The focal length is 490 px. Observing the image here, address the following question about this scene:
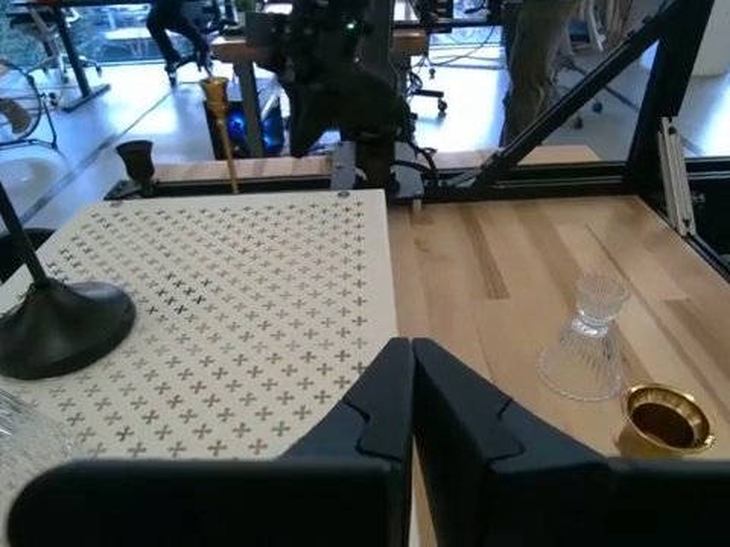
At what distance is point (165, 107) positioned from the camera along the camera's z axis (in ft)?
13.546

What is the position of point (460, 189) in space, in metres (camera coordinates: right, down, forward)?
(0.135, -0.119, 0.700)

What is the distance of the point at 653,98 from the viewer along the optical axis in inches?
24.49

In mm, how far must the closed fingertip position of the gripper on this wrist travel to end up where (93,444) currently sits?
164

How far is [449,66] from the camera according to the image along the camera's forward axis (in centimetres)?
442.8

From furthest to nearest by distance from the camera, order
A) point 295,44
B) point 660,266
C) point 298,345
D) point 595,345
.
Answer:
1. point 660,266
2. point 295,44
3. point 595,345
4. point 298,345

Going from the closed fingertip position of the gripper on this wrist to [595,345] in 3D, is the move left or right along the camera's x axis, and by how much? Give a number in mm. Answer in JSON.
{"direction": "right", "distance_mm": 178}

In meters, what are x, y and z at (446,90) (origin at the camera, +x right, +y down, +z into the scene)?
(0.666, -1.498, 4.035)

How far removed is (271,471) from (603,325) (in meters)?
0.405

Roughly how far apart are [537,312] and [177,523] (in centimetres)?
50.2

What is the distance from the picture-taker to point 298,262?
1.011ft

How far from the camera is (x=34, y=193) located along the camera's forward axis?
2826 mm

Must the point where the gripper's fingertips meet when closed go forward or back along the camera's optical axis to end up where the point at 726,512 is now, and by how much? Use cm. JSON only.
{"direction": "back", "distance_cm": 7.4}

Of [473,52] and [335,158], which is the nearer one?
[335,158]

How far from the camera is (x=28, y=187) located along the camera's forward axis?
291.3cm

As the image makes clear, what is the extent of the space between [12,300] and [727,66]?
5065mm

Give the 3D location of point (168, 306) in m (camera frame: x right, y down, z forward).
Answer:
(-0.111, 0.018, 0.277)

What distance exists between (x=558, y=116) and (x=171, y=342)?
573 millimetres

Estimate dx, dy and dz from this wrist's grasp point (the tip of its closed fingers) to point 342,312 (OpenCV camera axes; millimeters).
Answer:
(-23, 1, 156)

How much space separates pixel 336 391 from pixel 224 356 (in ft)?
0.205

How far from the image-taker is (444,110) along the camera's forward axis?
356.7cm

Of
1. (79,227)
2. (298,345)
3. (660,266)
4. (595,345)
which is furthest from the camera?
(660,266)

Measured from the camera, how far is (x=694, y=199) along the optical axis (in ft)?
2.264

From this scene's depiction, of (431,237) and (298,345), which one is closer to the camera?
(298,345)

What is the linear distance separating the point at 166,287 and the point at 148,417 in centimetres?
9.7

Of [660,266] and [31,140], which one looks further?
[31,140]

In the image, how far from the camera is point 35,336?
0.235 meters
